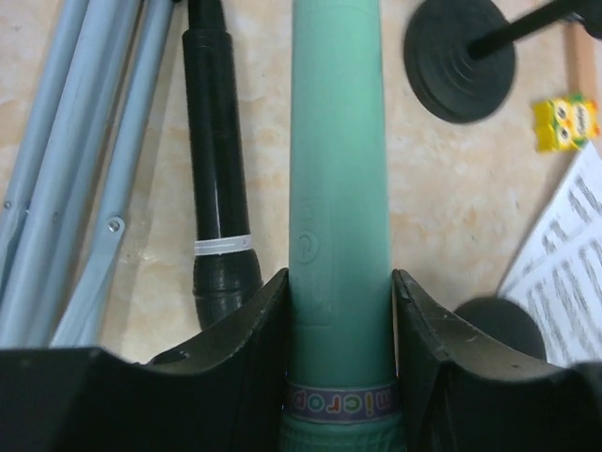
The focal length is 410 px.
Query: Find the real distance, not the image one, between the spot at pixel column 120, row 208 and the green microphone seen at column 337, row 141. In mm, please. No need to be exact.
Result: 175 millimeters
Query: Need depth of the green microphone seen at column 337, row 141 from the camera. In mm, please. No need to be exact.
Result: 119 millimeters
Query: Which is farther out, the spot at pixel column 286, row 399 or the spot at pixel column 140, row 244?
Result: the spot at pixel column 140, row 244
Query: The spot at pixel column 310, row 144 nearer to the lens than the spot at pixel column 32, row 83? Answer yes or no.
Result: yes
